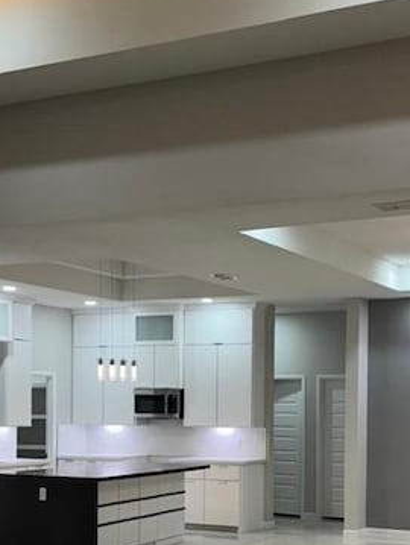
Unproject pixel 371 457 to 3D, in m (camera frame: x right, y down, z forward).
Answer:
(2.01, 2.23, 10.36)

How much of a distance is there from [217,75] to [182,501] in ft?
17.8

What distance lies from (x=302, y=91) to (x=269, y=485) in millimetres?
6872

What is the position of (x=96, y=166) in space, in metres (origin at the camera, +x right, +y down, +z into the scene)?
(-0.69, -0.67, 5.99)

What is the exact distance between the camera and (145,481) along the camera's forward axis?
8.79m

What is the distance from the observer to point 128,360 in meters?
11.7

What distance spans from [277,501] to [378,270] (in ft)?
14.8

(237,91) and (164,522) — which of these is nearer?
(237,91)

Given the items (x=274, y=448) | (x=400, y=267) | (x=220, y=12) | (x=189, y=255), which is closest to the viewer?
(x=220, y=12)

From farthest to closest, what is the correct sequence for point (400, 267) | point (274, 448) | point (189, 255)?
point (274, 448) > point (400, 267) > point (189, 255)

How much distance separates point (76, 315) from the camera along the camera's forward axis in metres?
12.2

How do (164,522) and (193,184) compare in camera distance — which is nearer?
(193,184)

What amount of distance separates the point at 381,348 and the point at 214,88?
5713 mm

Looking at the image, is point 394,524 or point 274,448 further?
point 274,448

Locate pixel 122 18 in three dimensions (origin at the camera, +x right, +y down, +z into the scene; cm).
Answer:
(-45, -141, 533)

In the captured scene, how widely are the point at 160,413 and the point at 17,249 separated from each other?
4.41m

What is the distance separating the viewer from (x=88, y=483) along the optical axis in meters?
7.94

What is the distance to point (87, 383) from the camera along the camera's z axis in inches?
472

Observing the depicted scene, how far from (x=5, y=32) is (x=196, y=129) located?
128cm

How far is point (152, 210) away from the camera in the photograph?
228 inches

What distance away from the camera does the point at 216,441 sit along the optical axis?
1121 centimetres

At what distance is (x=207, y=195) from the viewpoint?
18.2ft

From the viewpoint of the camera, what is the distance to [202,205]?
5598 millimetres
